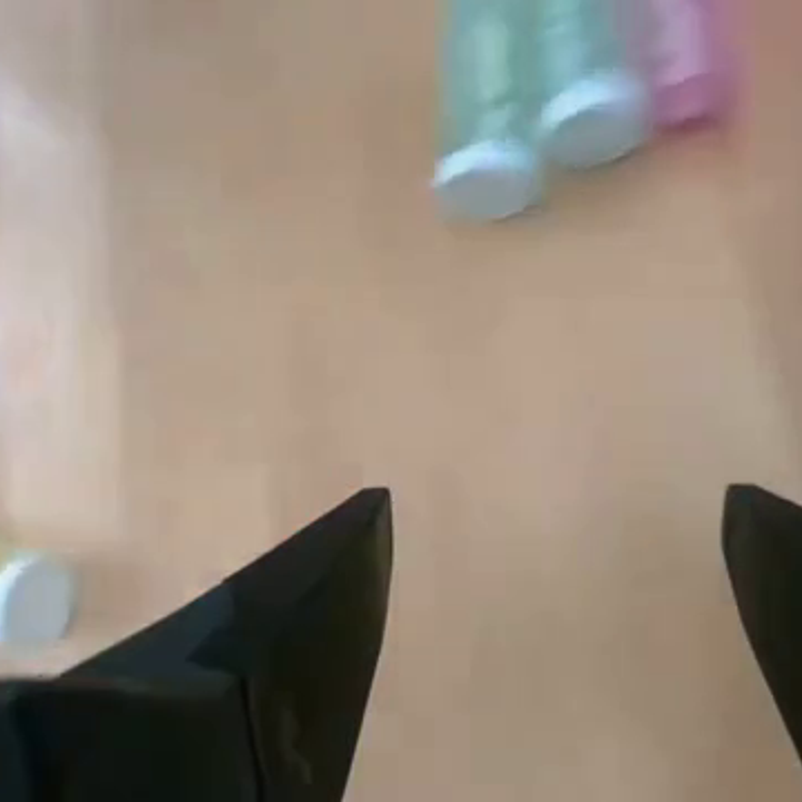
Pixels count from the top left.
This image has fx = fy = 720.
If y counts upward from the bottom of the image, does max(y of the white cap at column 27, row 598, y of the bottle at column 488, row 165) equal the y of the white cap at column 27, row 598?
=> No
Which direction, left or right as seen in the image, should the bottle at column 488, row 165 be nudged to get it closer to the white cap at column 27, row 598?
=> Left
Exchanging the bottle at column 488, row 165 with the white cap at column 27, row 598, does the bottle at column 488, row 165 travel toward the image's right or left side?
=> Left
